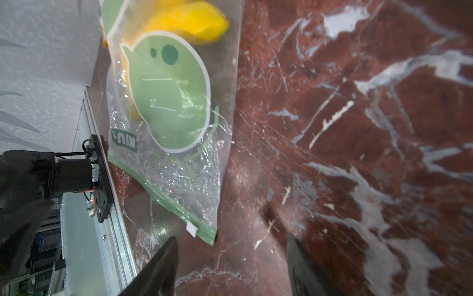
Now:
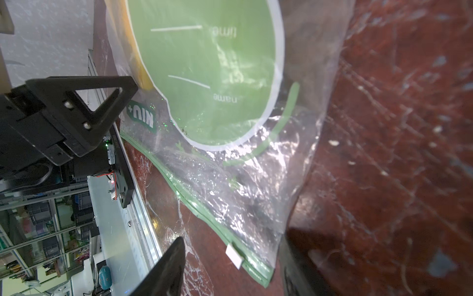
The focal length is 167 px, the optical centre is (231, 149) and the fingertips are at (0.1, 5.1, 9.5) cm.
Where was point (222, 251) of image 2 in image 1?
[183, 229]
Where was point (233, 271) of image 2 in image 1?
[191, 241]
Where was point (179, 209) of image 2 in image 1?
[150, 208]
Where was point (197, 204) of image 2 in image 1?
[167, 199]
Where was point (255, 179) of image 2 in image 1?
[204, 167]
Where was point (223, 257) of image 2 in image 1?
[184, 235]
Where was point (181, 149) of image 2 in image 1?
[156, 158]
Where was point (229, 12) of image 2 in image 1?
[184, 72]
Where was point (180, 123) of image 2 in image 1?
[157, 137]
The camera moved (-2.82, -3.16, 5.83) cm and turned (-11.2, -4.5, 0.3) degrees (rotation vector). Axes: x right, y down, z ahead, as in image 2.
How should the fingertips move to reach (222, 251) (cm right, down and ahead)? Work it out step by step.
Match in image 1: (183, 229)
Lens distortion: small
With the camera's turn undone = (183, 229) rotated by (11.2, 4.5, -0.3) degrees = (200, 191)
Disparity in y = 191 - 251 = -60 px
Pixels from centre = 191 - 149 = 42 px
Depth = (focal length * move down - pixels from centre * move ahead) / disparity = (167 * (-3.16) - 42 * 5.83) / (-60) = (-527.72 - 244.86) / (-60) = -772.58 / (-60) = 12.9 cm
Right of the camera ~ -0.7 cm
Down from the camera ~ 7.4 cm
Offset = (right, down, depth) - fingertips = (-0.7, 7.4, 12.9) - (0.1, 5.1, 9.5) = (-0.8, 2.3, 3.4) cm
Between the fingers? no
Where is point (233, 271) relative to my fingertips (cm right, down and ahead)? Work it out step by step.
Match in image 1: (191, 241)
Lens distortion: small
With the camera's turn undone = (191, 241) rotated by (11.2, 4.5, -0.3) degrees = (208, 201)
Disparity in y = 201 - 271 = -70 px
Pixels from centre = 201 - 149 = 52 px
Depth = (focal length * move down - pixels from centre * move ahead) / disparity = (167 * (-3.16) - 52 * 5.83) / (-70) = (-527.72 - 303.16) / (-70) = -830.88 / (-70) = 11.9 cm
Right of the camera ~ 0.2 cm
Down from the camera ~ 8.2 cm
Offset = (right, down, depth) - fingertips = (0.2, 8.2, 11.9) - (0.1, 5.1, 9.5) = (0.1, 3.1, 2.4) cm
Between the fingers? no
